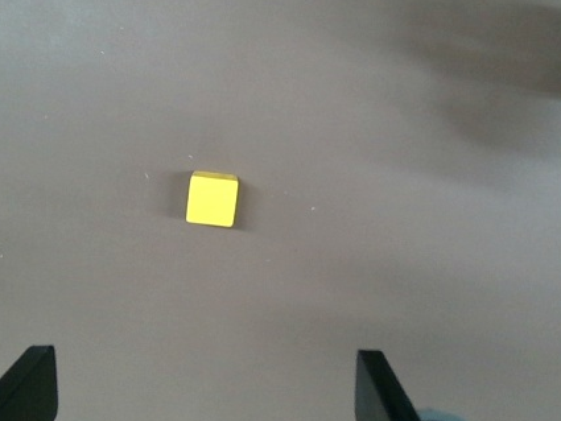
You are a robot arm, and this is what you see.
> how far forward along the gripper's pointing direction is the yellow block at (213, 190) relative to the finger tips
0.369 metres
